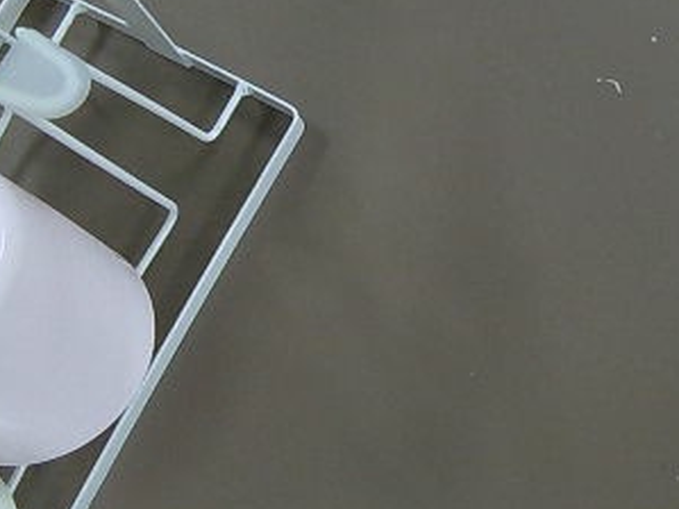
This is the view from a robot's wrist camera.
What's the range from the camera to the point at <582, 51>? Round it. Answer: 0.42 m
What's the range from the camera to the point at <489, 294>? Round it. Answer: 0.41 m
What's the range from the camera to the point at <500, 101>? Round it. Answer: 0.43 m
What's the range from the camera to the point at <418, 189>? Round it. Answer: 0.42 m
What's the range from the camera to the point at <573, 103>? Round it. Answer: 0.42 m
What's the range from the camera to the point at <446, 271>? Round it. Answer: 0.42 m
